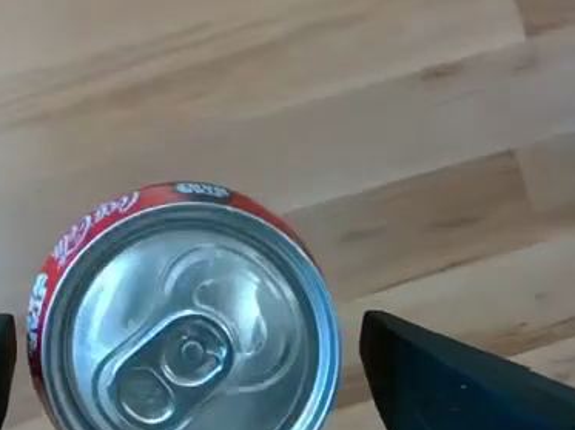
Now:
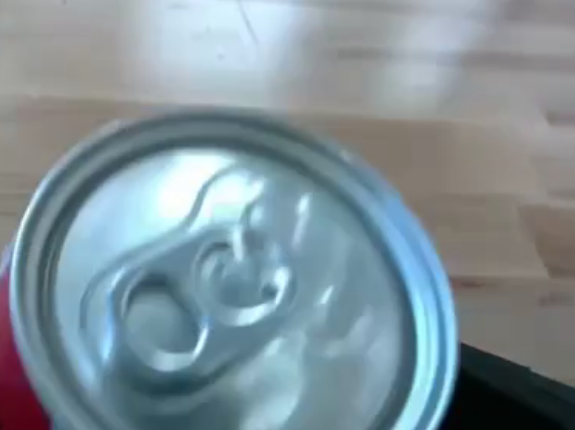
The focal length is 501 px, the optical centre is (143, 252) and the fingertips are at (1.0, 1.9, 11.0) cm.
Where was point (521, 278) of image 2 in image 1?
[497, 48]
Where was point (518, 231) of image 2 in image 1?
out of view
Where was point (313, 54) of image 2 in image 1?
out of view
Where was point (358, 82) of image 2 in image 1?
out of view
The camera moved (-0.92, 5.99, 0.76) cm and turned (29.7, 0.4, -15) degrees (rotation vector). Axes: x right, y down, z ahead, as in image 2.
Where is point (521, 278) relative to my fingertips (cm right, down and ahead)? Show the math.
Match in image 1: (497, 48)
Lens distortion: small
Corrected for the turn = (497, 48) rotated by (-29.7, -0.4, 15) degrees = (490, 410)
Parallax in y = 410 − 278 = 132 px
Pixels from centre = 410 − 252 = 158 px
Depth = (focal length × move down − pixels from centre × move ahead) / parallax = (501 × 5.99 − 158 × 0.76) / 132 = (3000.99 − 120.08) / 132 = 2880.91 / 132 = 21.8 cm
Right of the camera ≈ 16.7 cm
Down from the camera ≈ 1.1 cm
From the fingertips = (right, down, depth) − fingertips = (16.7, 1.1, 21.8) − (1.0, 1.9, 11.0) = (15.7, -0.8, 10.8) cm
If I closed now, would that point be between the fingertips? no
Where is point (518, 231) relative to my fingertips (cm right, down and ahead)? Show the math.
Match in image 1: out of view, so can't triangulate
Estimated depth ≈ 23.2 cm
Right of the camera ≈ 17.6 cm
Down from the camera ≈ -1.0 cm
From the fingertips = (right, down, depth) − fingertips = (17.6, -1.0, 23.2) − (1.0, 1.9, 11.0) = (16.6, -2.9, 12.2) cm
If I closed now, would that point be between the fingertips? no
